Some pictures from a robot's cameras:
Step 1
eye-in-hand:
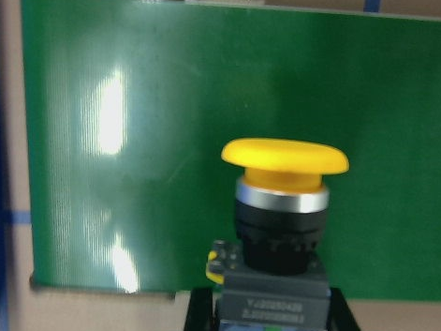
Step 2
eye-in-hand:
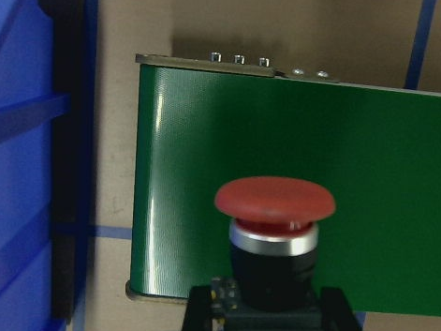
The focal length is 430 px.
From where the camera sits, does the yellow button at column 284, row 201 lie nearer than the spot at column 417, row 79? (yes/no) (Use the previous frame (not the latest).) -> Yes
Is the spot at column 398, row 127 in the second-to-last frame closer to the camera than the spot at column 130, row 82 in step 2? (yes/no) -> Yes
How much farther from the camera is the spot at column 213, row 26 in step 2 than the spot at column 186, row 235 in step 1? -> 8.9 cm
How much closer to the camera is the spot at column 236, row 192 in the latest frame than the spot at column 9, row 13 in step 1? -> 10.7 cm
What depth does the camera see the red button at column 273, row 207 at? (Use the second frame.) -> 14.2 cm
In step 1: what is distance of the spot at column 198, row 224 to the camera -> 22.2 cm
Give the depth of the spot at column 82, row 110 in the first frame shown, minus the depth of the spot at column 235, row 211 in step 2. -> 6.5 cm
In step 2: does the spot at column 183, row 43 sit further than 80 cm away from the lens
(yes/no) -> No
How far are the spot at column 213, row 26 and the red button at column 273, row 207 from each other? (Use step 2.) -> 20.6 cm
